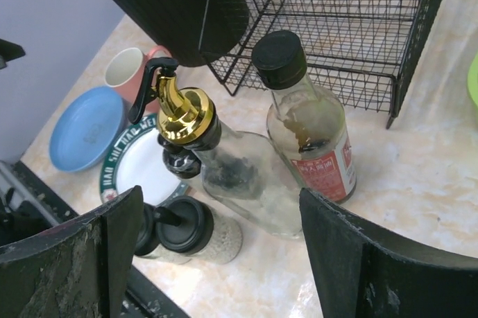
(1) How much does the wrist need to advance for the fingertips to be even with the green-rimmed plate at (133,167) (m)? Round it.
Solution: 0.25
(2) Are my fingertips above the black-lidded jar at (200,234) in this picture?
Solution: yes
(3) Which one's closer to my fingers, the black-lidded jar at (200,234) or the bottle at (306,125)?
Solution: bottle
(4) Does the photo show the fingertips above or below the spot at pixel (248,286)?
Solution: above
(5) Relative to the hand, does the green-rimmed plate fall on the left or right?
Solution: left
